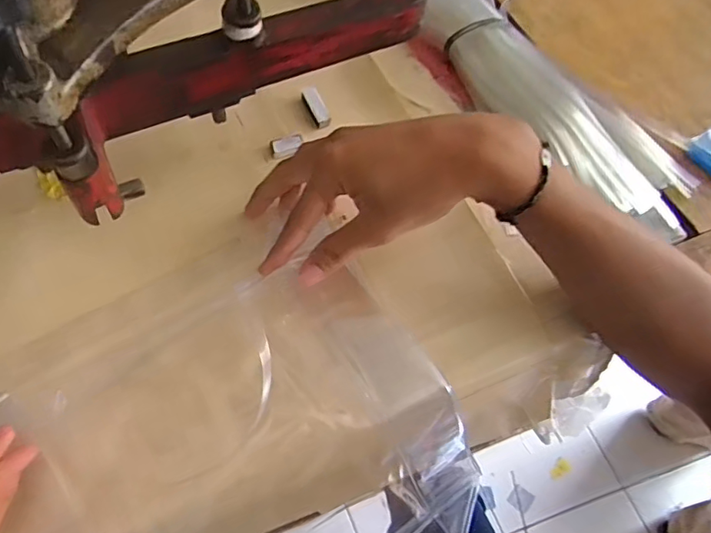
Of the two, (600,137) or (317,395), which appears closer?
(317,395)

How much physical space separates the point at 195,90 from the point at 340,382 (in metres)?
0.21

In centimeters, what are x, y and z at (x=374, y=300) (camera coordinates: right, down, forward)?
(1.2, 2.4, 35.8)

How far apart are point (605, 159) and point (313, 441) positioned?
298 mm

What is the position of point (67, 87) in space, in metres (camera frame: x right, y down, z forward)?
(-0.133, -0.082, 0.239)

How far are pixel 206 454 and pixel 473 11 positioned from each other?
0.42 metres

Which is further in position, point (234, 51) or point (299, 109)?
point (299, 109)

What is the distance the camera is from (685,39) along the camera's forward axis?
0.52 metres

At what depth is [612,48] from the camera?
0.52m

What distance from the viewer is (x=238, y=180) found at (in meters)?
0.40

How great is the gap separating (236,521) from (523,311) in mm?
233

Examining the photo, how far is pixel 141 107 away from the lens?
1.099 ft

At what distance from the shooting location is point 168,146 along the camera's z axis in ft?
1.36

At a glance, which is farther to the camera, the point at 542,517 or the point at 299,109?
the point at 542,517

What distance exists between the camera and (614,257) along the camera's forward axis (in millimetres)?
333

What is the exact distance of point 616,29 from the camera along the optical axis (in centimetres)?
53.2

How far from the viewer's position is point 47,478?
10.82 inches

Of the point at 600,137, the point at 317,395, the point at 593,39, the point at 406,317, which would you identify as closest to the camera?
the point at 317,395

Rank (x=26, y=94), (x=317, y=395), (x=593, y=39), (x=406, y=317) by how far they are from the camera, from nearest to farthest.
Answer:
(x=26, y=94) → (x=317, y=395) → (x=406, y=317) → (x=593, y=39)

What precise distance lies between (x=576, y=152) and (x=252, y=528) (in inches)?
13.85

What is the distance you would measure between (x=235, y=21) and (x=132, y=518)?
0.983 ft

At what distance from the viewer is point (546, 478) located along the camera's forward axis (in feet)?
3.85

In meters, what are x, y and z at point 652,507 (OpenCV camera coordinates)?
(0.669, 0.551, 1.203)
